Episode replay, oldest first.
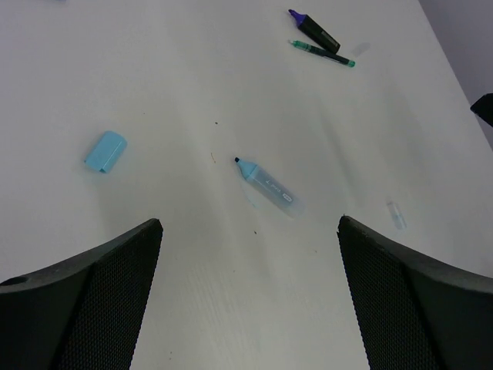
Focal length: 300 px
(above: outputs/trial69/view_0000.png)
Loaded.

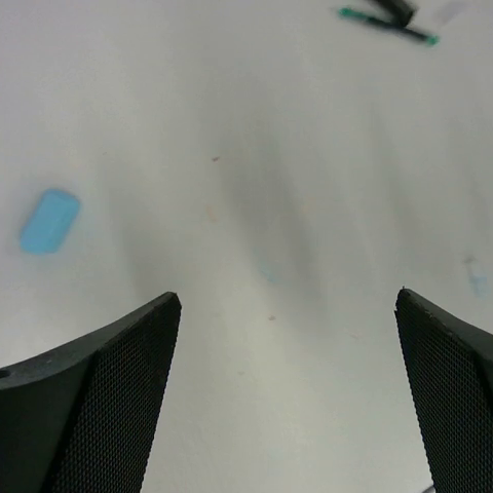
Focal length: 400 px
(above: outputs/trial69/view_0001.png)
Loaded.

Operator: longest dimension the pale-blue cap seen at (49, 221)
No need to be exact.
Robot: 5 centimetres
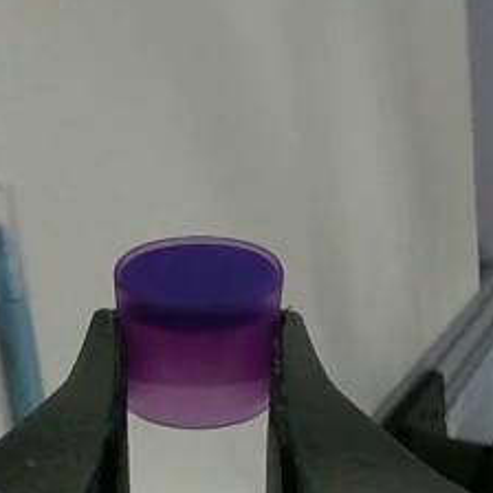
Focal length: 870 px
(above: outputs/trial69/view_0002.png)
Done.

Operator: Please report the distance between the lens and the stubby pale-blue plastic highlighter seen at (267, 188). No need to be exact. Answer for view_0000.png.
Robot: 36 centimetres
